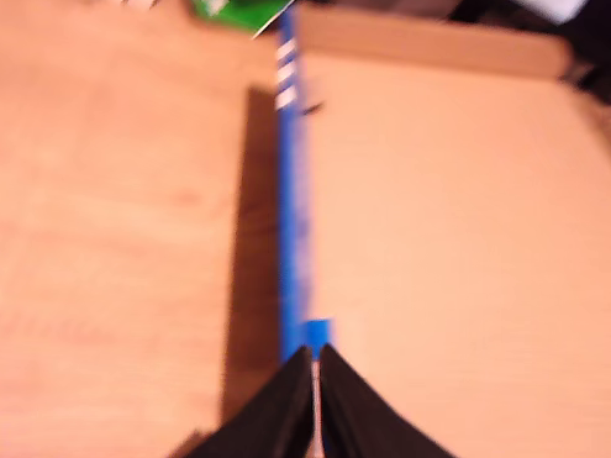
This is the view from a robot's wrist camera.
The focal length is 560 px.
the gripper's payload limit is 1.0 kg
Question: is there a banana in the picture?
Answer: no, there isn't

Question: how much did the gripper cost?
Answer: can't tell from the photo

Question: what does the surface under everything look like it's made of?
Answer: light brown wood

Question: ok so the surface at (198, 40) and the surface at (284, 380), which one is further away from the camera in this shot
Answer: surface at (198, 40)

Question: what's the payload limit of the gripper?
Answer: 1.0 kg

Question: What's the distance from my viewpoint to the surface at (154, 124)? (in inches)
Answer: 13.6

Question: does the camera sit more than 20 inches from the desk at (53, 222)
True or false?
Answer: False.

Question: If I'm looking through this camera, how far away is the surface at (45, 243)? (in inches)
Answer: 9.9

